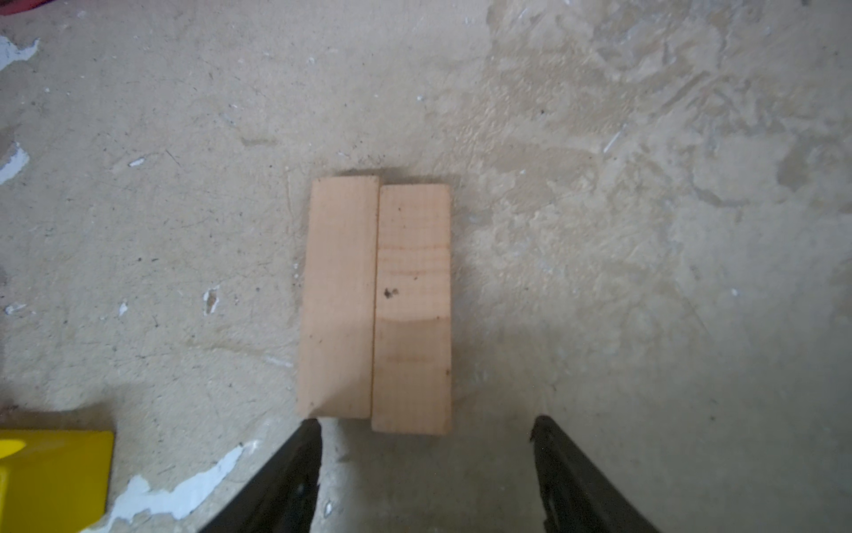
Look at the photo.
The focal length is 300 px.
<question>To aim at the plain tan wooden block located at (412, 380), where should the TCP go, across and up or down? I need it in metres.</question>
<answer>0.003 metres left, 0.015 metres up</answer>
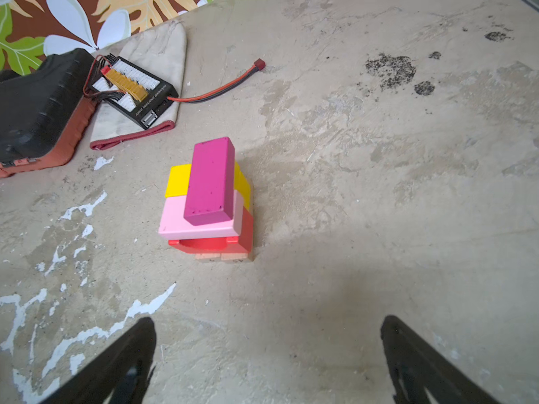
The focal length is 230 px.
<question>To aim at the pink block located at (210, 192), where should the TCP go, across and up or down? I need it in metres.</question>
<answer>0.036 metres left, 0.024 metres up</answer>
